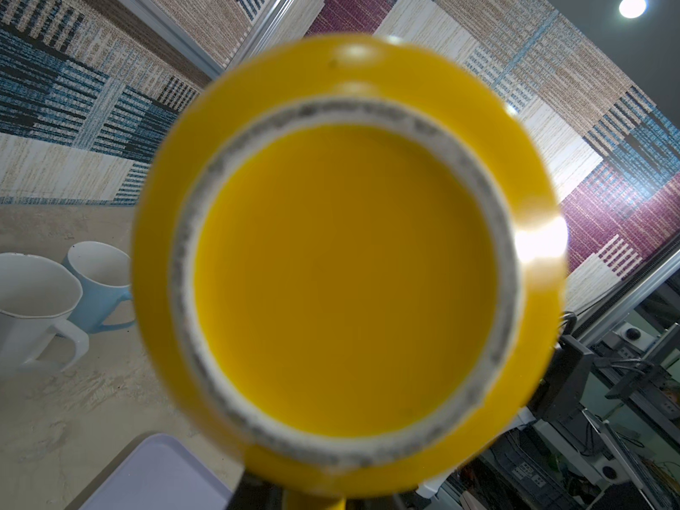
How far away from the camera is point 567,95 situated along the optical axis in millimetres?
631

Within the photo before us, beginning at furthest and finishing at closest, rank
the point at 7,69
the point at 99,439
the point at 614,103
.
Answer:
the point at 614,103 > the point at 7,69 > the point at 99,439

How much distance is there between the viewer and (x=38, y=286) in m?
0.31

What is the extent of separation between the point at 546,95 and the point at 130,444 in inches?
36.85

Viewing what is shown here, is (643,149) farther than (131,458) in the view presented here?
Yes

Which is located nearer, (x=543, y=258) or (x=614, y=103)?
(x=543, y=258)

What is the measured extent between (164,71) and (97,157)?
0.706 feet

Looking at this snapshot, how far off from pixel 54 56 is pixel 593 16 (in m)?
0.99

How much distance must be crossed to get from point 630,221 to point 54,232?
1160 mm

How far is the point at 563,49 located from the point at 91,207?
105.6 centimetres

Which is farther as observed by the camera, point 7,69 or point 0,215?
point 0,215

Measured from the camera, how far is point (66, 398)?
32.8 cm

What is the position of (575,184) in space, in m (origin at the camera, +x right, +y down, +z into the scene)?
(0.529, -0.149, 0.661)

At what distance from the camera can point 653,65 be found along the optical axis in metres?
0.61

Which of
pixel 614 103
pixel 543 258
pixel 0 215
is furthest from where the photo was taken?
pixel 614 103

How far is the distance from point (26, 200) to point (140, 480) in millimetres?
508

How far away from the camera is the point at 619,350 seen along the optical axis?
68.7 cm

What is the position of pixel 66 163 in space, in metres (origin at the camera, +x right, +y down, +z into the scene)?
(-0.517, -0.161, 0.512)

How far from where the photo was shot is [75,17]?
38.1 cm

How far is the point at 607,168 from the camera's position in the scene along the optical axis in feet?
2.13

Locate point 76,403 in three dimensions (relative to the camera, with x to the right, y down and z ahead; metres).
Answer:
(-0.314, 0.165, 0.331)

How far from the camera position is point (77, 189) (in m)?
0.57

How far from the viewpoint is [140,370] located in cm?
41.7
